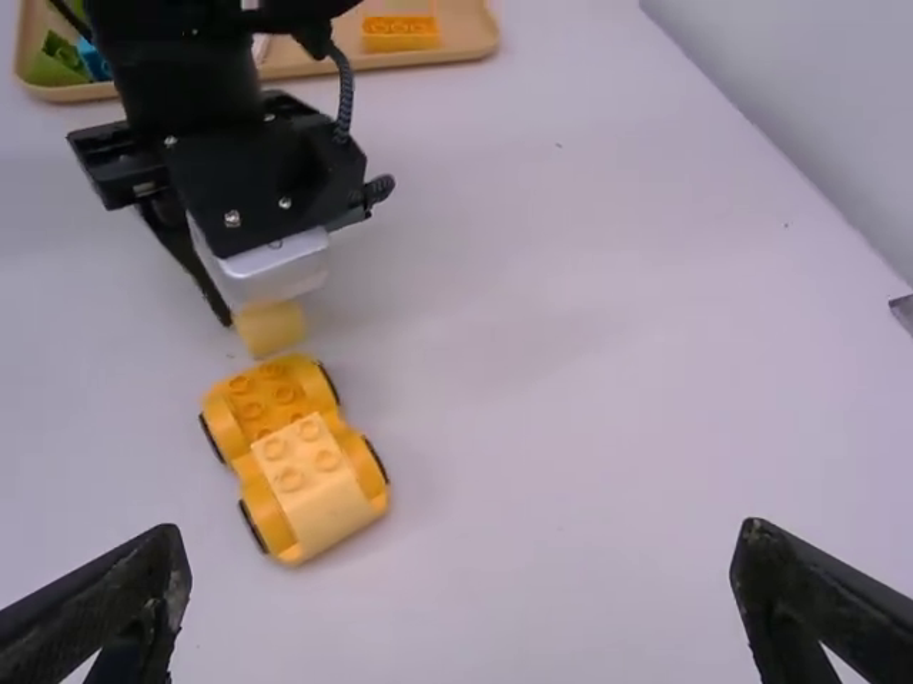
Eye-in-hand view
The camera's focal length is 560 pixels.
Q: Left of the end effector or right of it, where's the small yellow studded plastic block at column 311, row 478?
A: Going by the photo, left.
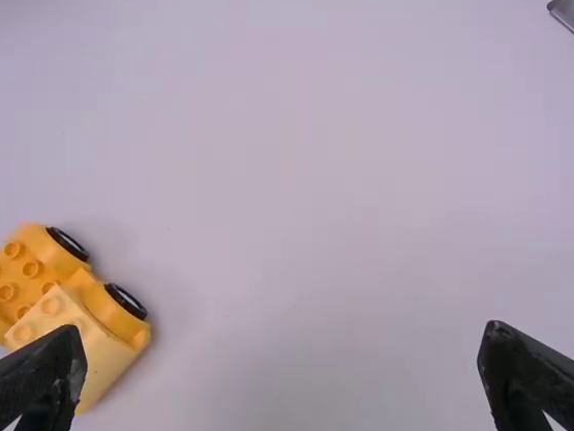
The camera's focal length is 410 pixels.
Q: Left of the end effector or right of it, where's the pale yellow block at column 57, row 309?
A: Going by the photo, left.
